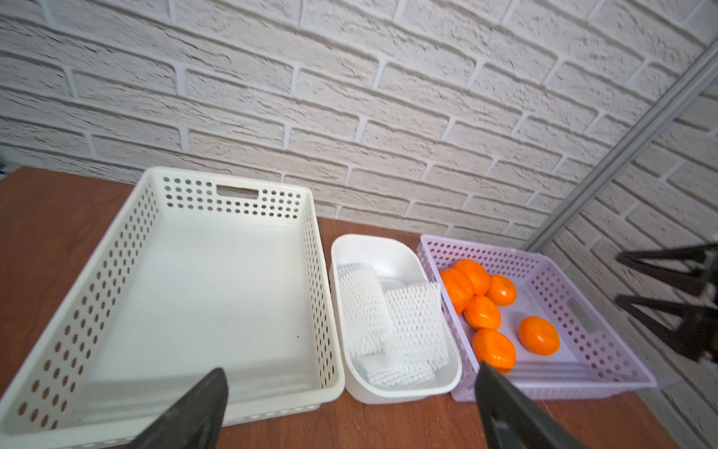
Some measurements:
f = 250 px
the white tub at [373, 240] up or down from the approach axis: down
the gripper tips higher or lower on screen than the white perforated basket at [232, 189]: lower
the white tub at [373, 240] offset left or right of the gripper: right 3.6 centimetres
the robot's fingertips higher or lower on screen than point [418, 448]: higher
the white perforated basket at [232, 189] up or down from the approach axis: down
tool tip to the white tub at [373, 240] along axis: 34.5 centimetres
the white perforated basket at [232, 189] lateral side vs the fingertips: left
